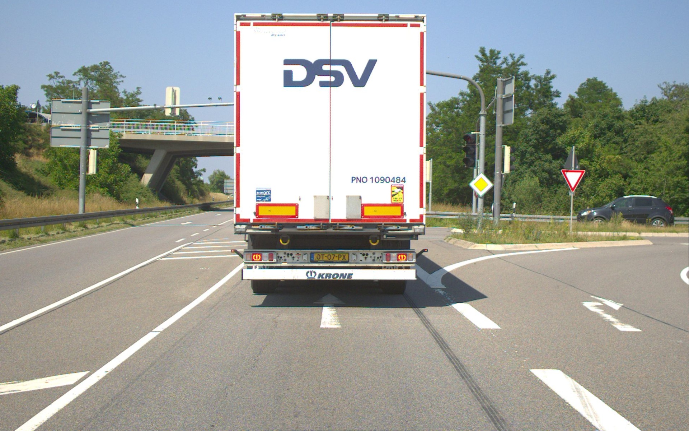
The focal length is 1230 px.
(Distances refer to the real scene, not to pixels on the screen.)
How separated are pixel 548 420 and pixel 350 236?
1163cm

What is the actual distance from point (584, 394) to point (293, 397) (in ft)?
7.29

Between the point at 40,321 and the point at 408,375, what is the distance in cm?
564

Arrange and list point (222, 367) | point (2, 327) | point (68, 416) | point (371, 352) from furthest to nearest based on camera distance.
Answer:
point (2, 327), point (371, 352), point (222, 367), point (68, 416)

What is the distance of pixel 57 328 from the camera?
13356 mm

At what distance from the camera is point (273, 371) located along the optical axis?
405 inches

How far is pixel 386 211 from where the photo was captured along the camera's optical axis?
53.3 ft

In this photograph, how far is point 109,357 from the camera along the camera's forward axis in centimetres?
1102

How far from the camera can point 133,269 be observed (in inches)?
928

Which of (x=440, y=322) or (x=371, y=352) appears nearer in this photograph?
(x=371, y=352)

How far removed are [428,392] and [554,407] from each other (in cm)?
108

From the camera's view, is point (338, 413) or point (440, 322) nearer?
point (338, 413)

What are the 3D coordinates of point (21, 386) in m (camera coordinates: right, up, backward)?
(-2.45, -1.33, -9.41)

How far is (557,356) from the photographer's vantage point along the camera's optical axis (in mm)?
11552

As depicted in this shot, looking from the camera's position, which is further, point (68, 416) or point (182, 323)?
point (182, 323)

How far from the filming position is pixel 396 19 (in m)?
16.2

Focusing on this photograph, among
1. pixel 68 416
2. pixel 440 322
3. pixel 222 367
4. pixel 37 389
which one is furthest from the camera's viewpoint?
pixel 440 322

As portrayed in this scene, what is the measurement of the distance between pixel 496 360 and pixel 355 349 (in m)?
1.41

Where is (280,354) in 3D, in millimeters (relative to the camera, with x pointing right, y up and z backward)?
(-570, -1317, -11372)

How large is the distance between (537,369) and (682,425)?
8.45 feet

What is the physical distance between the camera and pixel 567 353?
11860mm

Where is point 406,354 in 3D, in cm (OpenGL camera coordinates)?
(60, -133, -1153)

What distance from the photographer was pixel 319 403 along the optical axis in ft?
28.9
